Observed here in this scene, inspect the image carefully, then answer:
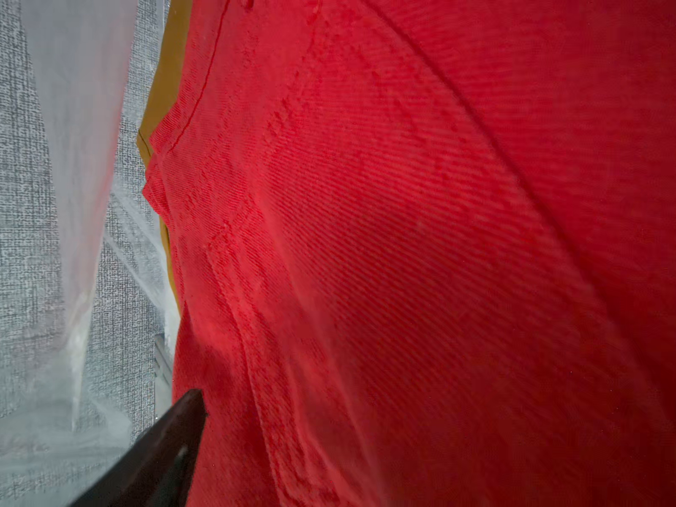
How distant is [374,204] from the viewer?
0.263 ft

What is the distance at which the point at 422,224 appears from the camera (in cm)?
7.4

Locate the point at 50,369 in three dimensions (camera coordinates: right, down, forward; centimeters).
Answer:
(-46.9, 17.7, 42.4)

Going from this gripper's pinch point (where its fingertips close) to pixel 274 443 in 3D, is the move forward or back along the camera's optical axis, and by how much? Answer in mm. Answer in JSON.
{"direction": "forward", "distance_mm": 21}

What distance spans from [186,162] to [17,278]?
447mm

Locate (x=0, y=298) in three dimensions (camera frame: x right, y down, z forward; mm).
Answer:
(-489, 61, 368)

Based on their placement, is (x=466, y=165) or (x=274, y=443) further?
(x=274, y=443)

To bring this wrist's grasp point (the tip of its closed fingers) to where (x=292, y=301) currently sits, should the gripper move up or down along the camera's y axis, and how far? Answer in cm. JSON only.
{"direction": "up", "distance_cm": 3.1}

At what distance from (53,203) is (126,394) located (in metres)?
0.34

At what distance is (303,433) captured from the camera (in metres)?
0.11

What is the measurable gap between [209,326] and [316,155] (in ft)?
0.37

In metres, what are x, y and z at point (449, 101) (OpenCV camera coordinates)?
(0.024, -0.031, 0.063)

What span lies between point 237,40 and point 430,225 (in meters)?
0.11

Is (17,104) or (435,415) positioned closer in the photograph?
(435,415)

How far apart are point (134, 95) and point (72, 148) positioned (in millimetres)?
121

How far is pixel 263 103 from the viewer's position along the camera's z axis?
10.4 centimetres

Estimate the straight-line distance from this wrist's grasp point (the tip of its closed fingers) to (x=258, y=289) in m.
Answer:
0.05

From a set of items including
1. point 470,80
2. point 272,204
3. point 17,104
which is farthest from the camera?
point 17,104

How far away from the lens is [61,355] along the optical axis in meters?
0.43

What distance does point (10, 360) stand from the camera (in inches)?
15.30

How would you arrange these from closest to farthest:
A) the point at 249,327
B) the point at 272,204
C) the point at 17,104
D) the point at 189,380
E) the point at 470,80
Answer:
1. the point at 470,80
2. the point at 272,204
3. the point at 249,327
4. the point at 189,380
5. the point at 17,104

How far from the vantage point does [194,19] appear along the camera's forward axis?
0.15 meters

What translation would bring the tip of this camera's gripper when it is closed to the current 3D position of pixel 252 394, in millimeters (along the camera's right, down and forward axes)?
(-33, 13, 35)

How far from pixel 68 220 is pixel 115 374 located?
27.0cm

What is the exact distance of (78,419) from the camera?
0.46 m

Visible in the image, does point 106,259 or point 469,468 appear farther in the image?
point 106,259

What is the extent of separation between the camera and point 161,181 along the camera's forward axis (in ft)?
0.64
